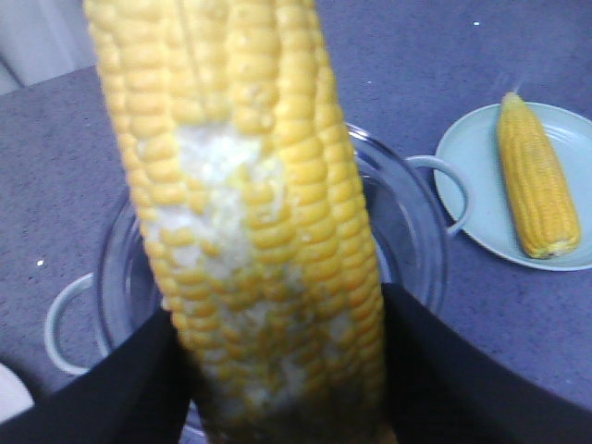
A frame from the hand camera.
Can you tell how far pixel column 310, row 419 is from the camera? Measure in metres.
About 0.101 metres.
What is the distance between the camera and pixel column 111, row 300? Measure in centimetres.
Depth: 30.8 centimetres.
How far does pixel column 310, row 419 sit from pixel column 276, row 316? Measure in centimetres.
About 2.5 centimetres.
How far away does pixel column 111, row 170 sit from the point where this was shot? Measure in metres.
Roughly 0.519 metres from the viewpoint.
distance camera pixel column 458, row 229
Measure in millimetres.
Pixel column 458, row 229 sits about 325 millimetres away.
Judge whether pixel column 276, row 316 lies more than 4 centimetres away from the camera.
Yep
